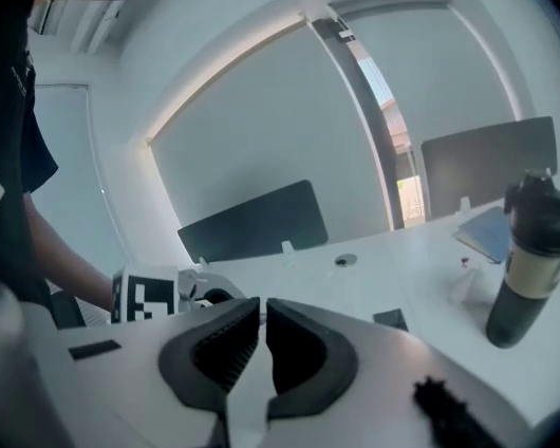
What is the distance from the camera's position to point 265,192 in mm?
754

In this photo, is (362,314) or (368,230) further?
(368,230)

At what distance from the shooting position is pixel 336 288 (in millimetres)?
370

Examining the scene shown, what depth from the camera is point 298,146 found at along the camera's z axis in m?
0.63

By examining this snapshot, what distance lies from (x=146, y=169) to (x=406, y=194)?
1.62 m

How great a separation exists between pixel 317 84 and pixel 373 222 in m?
0.62

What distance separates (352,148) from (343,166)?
0.08 meters

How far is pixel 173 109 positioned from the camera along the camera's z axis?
757 millimetres

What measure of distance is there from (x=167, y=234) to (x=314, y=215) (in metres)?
1.04

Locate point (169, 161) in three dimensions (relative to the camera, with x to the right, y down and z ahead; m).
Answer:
(-0.749, -0.429, 0.894)

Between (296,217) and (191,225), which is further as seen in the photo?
(191,225)

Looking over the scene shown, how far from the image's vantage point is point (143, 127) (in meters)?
0.75

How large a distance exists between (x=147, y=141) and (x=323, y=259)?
1.44 metres

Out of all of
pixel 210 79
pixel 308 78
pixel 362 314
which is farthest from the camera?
pixel 210 79

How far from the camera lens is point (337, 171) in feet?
2.04

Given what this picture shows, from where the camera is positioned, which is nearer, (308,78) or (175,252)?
(308,78)

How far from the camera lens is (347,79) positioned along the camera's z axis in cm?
49.1

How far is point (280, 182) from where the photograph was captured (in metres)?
0.71

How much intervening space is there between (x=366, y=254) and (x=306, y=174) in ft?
1.30

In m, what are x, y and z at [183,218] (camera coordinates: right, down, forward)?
(-0.688, -0.038, 1.018)

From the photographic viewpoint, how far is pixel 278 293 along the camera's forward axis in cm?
43.5

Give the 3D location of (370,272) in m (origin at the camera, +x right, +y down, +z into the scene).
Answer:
(0.228, 0.121, 0.371)

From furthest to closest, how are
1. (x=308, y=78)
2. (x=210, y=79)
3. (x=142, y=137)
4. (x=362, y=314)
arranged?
(x=142, y=137), (x=210, y=79), (x=308, y=78), (x=362, y=314)
